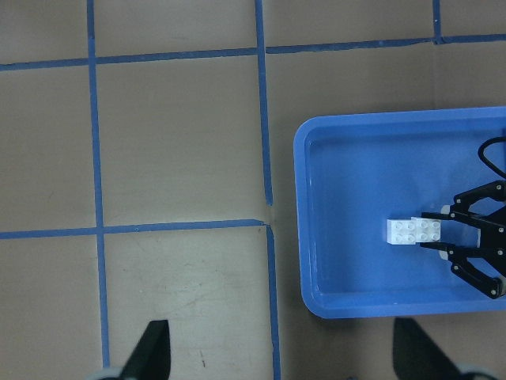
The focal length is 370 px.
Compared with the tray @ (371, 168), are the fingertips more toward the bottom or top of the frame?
bottom
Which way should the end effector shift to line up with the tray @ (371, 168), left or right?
right
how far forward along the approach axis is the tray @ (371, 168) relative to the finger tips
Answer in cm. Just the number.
35.7
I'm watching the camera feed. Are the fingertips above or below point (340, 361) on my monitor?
above
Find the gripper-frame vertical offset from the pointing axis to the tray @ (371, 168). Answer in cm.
5.2 up
